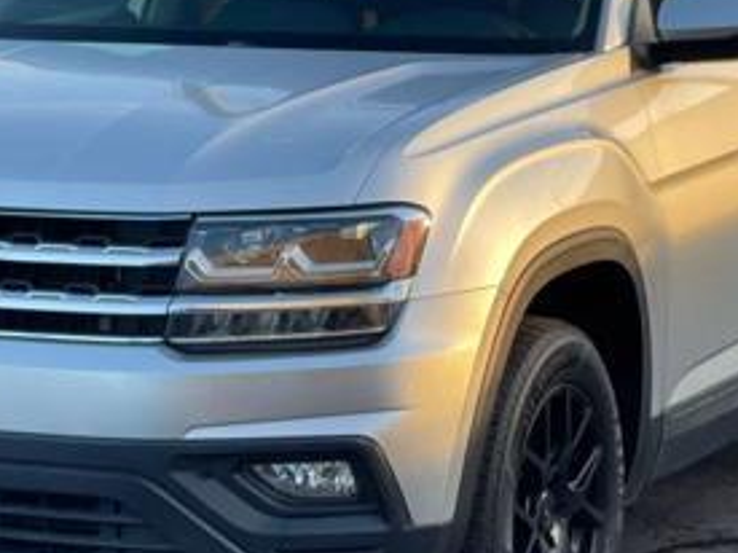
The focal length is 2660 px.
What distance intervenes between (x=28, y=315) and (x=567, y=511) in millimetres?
1277

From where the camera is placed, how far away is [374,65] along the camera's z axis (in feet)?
18.3

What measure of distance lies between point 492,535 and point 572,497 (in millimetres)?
448

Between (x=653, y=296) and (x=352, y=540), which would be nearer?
(x=352, y=540)

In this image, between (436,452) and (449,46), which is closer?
(436,452)

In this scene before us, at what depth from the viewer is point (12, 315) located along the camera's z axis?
474 centimetres

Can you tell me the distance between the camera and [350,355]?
471 cm

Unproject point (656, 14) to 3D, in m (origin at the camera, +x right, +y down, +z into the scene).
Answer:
(0.64, -0.58, 5.95)

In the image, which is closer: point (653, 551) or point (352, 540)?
point (352, 540)

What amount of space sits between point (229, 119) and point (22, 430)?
2.46ft

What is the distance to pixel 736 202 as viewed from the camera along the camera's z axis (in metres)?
6.14

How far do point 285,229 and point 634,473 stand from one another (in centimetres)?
134

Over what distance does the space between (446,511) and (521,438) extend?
1.13 ft

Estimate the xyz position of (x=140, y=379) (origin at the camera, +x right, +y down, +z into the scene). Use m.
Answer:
(-0.40, 0.18, 4.62)

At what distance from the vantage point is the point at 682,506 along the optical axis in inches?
277

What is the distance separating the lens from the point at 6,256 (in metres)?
4.74

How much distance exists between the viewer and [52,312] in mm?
4719

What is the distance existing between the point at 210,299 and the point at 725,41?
1632 mm

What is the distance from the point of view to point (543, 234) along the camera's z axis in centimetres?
511

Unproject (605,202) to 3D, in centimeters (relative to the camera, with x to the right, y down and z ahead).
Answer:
(48, -15, 539)

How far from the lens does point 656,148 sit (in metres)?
5.72
